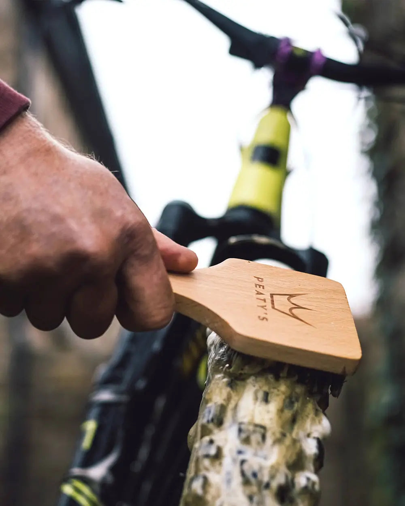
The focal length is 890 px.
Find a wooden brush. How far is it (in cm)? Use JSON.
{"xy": [273, 313], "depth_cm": 58.8}
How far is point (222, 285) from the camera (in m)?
0.612
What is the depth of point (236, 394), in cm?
59.0
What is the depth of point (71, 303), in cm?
60.7
